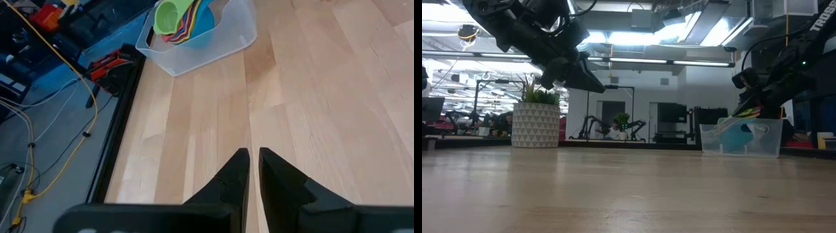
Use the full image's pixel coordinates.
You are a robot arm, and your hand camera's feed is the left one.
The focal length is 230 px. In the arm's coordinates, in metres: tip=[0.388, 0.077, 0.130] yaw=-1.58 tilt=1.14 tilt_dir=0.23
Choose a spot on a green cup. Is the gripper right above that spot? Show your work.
Green cup: pixel (173, 13)
Where the gripper would land: (315, 230)
Gap right in the picture ≈ -0.113 m
Gap up in the picture ≈ 0.286 m
Picture right, in the arm's axes = (cos(yaw), sin(yaw)) = (cos(-1.58), sin(-1.58)) = (-0.009, -1.000)
Picture up, in the arm's axes = (-sin(yaw), cos(yaw)) = (1.000, -0.009)
Move = gap right × picture right + gap up × picture up = -0.113 × (-0.009, -1.000) + 0.286 × (1.000, -0.009) = (0.287, 0.110) m
Target = tip + move = (0.388, 0.077) + (0.287, 0.110) = (0.675, 0.187) m
Length of the move = √(0.287² + 0.110²) = 0.307 m
Lined up (within 0.02 m)? 0.307 ≥ 0.02, so no
